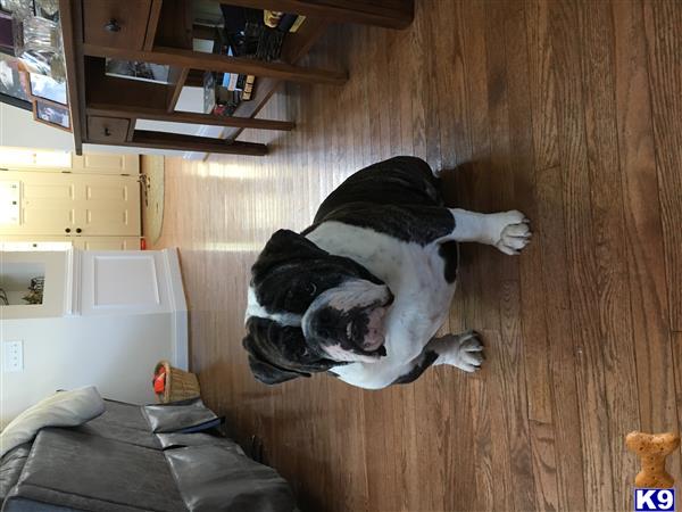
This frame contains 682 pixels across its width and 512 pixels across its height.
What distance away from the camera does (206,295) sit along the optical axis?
4277 mm

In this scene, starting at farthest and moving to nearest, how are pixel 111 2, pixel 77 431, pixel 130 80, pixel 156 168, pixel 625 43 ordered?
pixel 156 168 → pixel 77 431 → pixel 130 80 → pixel 111 2 → pixel 625 43

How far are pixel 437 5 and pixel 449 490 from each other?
167 cm

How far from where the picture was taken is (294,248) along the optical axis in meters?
1.14

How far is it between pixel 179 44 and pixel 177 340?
3.16m

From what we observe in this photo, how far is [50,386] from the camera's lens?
4148 mm

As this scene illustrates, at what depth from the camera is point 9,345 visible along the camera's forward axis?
400cm

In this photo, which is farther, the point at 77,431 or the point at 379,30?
the point at 77,431

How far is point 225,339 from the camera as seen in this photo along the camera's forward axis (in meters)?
3.83

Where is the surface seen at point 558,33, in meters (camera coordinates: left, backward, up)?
(-0.57, -1.45, 0.59)

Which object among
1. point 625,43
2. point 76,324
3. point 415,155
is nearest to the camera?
point 625,43

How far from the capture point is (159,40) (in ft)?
6.31

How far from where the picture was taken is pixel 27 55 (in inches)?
75.0

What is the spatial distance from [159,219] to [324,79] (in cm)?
490

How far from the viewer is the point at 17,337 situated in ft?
13.2

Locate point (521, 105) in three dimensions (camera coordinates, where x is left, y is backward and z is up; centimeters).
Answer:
(-51, -156, 43)

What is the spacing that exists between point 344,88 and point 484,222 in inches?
48.8

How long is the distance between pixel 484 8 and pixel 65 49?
4.32 ft

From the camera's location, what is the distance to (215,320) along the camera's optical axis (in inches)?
159

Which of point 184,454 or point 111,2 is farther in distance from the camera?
point 184,454

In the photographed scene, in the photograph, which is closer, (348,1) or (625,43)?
(625,43)

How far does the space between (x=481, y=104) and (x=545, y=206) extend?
1.37 ft

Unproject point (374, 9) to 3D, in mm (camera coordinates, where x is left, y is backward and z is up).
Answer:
(-119, -1944, 872)
